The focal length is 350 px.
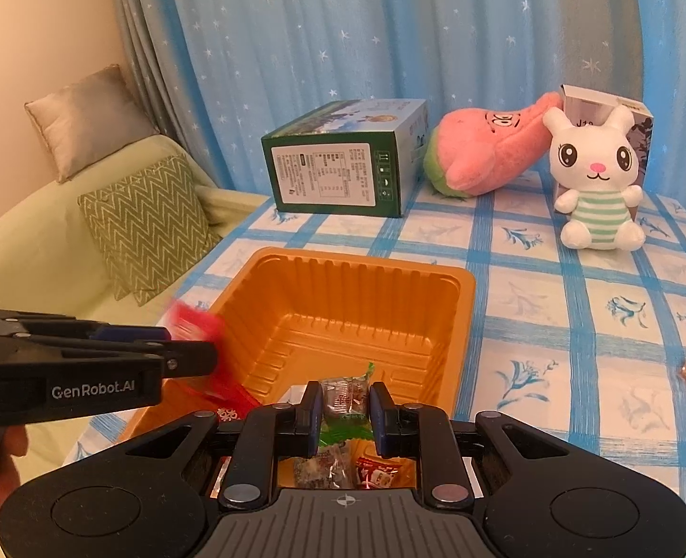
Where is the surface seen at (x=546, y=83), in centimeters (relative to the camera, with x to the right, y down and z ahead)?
(39.8, -39.5, 54.1)

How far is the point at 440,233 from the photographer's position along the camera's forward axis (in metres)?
0.449

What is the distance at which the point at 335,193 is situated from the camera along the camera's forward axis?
19.84 inches

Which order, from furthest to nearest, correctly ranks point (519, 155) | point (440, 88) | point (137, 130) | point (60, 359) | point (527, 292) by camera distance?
point (137, 130) > point (440, 88) > point (519, 155) > point (527, 292) > point (60, 359)

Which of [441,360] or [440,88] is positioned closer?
[441,360]

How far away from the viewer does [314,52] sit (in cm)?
77.0

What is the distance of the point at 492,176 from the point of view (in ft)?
1.521

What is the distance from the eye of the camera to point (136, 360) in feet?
0.364

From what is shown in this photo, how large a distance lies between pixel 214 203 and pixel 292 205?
0.751m

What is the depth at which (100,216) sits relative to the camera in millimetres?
897

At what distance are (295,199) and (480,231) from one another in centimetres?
27.7

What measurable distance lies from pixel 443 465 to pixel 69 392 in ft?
0.352

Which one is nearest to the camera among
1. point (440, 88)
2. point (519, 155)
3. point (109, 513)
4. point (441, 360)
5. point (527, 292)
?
point (109, 513)

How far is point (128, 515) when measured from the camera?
0.137 feet

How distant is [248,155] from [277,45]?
442 millimetres

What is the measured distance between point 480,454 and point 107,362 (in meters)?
0.117

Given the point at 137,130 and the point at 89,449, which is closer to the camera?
the point at 89,449

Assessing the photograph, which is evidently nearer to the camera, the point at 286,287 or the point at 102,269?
the point at 286,287

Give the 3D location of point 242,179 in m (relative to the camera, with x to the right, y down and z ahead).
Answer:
(-0.377, -0.379, 1.275)

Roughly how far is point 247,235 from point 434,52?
0.554m

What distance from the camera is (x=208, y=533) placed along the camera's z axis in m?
0.044

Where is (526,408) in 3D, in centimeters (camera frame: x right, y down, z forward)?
(14.9, 10.2, 24.6)

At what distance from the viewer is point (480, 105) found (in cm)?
65.7
